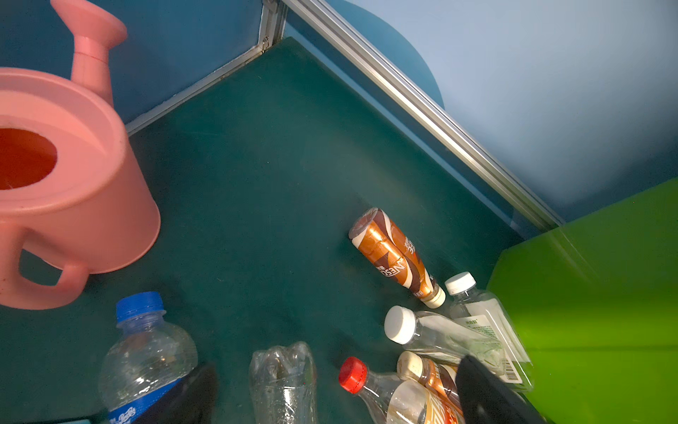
Q1. If the image were flipped horizontally, which would be further left, the red-capped bottle at 399,401 or the blue cap at 144,302?
A1. the red-capped bottle

Q2. To put a marker next to the blue cap at 144,302 on the side nearest the red-capped bottle at 399,401, should it go on the left or right of the blue cap at 144,302 in the photo?
A2. right

Q3. With scissors working up from the picture's bottom, which of the red-capped bottle at 399,401 or the blue cap at 144,302 do they reach first?
A3. the red-capped bottle

